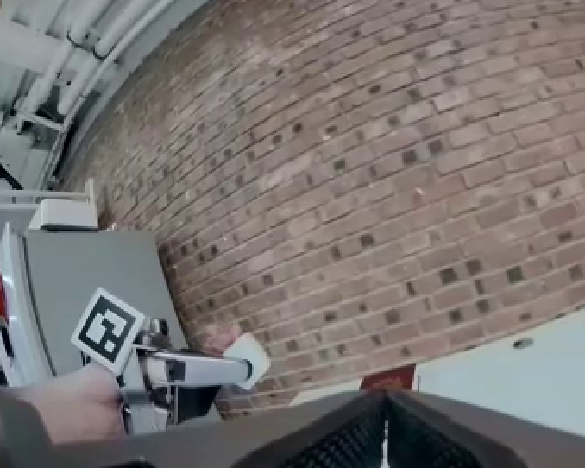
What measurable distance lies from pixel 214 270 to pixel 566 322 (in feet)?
3.78

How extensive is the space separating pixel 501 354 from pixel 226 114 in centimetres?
118.3

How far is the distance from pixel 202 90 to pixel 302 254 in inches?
31.99

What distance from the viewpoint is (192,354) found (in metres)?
0.27

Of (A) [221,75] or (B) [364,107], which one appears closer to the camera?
(B) [364,107]

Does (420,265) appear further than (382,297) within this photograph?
No

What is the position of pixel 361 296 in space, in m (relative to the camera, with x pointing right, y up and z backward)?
(0.193, -0.181, -0.724)

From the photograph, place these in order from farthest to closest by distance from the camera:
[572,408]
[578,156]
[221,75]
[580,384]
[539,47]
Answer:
[221,75], [539,47], [578,156], [580,384], [572,408]

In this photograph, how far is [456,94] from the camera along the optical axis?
590 mm

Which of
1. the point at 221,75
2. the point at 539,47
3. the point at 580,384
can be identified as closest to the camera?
the point at 580,384

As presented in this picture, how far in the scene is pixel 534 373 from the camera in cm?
32.2

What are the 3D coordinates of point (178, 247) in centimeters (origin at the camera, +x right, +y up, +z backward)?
(-46.8, -5.0, -111.3)

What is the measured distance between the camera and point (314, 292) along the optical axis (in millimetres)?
800

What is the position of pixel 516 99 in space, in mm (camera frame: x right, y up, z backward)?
(575, 405, -502)

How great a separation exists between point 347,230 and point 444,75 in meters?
0.54

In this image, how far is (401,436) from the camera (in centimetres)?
7.8

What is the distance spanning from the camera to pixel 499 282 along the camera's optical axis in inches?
20.70

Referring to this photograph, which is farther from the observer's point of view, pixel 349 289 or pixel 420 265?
pixel 349 289

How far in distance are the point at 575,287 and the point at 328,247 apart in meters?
0.73

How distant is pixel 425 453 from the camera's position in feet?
0.20

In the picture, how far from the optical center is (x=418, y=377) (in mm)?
564

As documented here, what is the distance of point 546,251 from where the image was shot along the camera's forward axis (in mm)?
460

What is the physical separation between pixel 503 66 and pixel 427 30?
0.26 m
